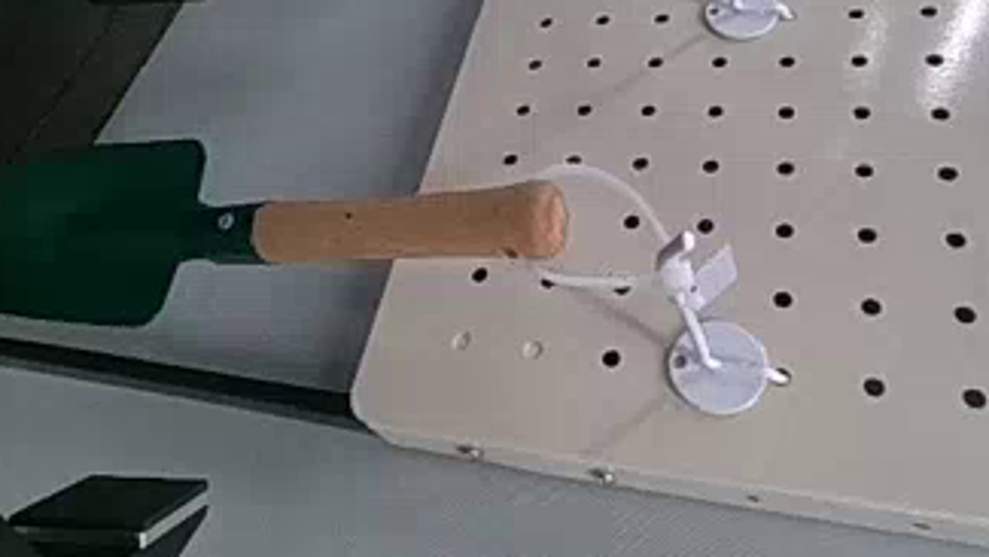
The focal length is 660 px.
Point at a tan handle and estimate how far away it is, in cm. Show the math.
Position in the image: (506, 220)
Edges: (410, 198), (411, 256)
Size in the image = sqrt((411 - 410)^2 + (256 - 198)^2) = 58 px
Physical size: about 1.5 cm
Distance = focal length * physical size / size in the image = 660 * 1.5 / 58 = 17.1 cm
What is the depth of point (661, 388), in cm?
22.9
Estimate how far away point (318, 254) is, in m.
0.182
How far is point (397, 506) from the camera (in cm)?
25.9
